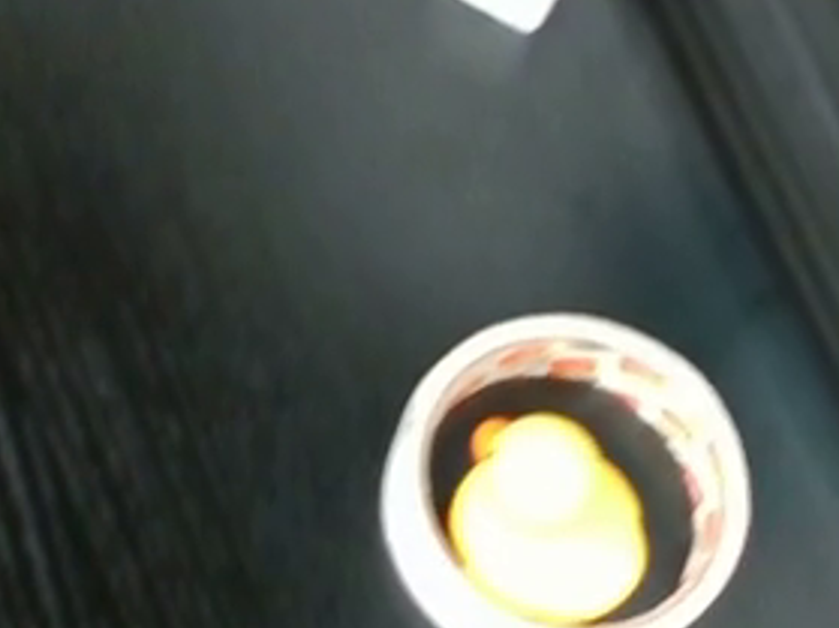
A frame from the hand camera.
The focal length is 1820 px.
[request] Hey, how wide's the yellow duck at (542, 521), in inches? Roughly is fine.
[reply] Roughly 2 inches
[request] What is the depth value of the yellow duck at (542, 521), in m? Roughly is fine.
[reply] Roughly 0.45 metres
